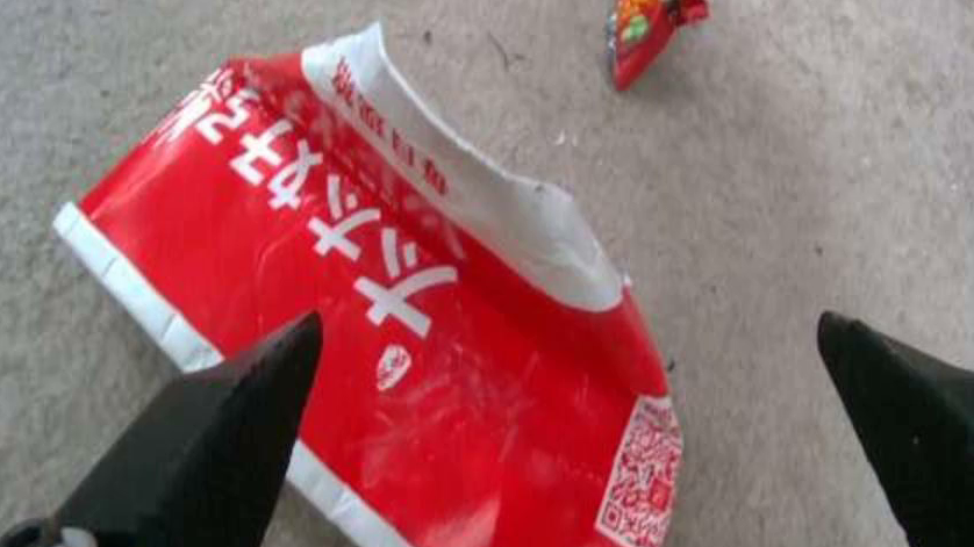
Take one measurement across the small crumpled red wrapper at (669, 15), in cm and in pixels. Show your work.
Physical size ≈ 4.4 cm
Opposite edges: (610, 17), (708, 15)
Size in pixels = √((708 − 610)² + (17 − 15)²) = 98 px
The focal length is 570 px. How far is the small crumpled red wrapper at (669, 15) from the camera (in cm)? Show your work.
Distance from the camera = focal length × physical size / size in pixels = 570 × 4.4 / 98 = 25.6 cm
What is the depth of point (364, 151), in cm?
14.5
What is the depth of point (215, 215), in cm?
14.5
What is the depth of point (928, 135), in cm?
30.3
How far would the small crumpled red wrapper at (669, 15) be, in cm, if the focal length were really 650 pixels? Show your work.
Distance from the camera = focal length × physical size / size in pixels = 650 × 4.4 / 98 = 29.2 cm
